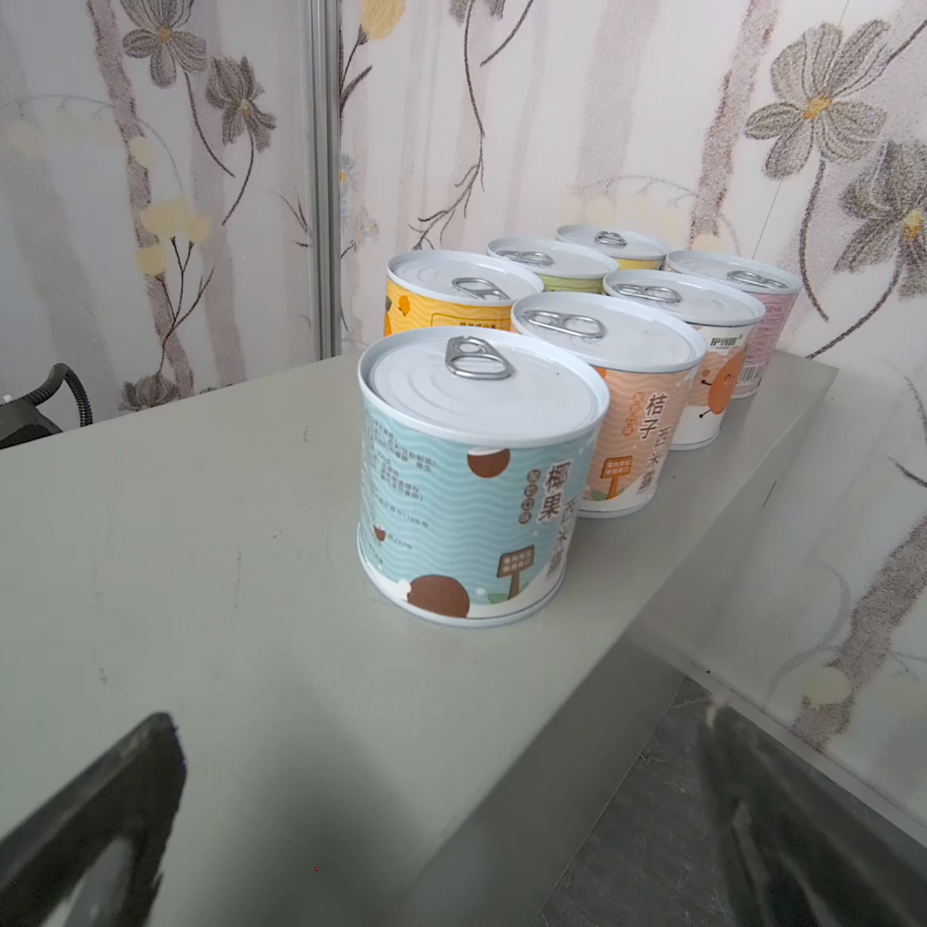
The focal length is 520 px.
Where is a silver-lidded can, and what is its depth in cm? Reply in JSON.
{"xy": [483, 407], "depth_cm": 14.6}
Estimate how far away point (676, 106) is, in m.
0.475
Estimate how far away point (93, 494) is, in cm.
19.2
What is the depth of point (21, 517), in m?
0.178
